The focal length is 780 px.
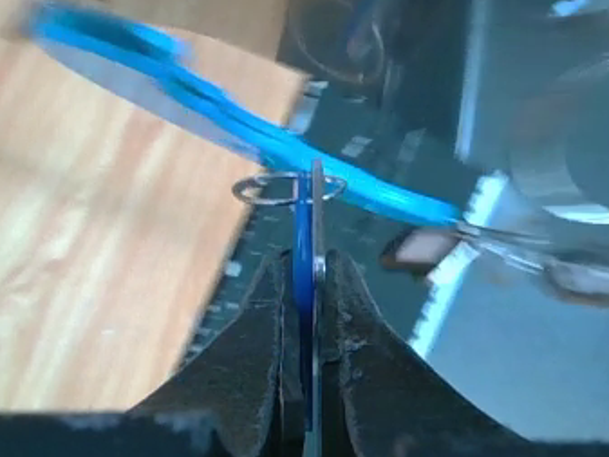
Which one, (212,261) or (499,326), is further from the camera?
(499,326)

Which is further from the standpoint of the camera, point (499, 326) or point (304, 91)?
point (499, 326)

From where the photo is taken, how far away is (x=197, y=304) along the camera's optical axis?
378 mm

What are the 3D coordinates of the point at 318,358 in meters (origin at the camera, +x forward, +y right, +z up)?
(0.099, 0.002, -0.016)

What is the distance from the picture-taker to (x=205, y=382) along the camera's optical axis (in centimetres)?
8.8

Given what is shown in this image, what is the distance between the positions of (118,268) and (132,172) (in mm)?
44

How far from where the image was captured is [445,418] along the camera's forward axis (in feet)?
0.26

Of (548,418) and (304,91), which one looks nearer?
(304,91)

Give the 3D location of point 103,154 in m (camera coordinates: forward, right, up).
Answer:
(0.342, -0.088, 0.033)

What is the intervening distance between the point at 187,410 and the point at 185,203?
11.38 inches

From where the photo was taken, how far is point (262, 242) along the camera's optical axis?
1.262 feet

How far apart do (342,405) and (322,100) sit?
310 mm

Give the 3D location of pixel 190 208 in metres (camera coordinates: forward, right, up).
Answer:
(0.365, -0.053, 0.010)

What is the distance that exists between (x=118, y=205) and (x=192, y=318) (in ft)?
0.22

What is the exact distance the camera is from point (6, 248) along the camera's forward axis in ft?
1.09

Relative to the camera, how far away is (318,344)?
103mm

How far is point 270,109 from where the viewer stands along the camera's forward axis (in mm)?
372

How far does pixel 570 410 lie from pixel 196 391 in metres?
0.46

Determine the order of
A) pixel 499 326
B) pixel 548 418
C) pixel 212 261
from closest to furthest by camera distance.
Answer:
pixel 212 261, pixel 499 326, pixel 548 418

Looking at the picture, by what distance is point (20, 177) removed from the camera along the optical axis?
0.33 meters

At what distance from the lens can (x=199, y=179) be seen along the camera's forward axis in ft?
1.20

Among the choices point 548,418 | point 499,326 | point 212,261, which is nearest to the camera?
point 212,261

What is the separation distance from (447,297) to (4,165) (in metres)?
0.24
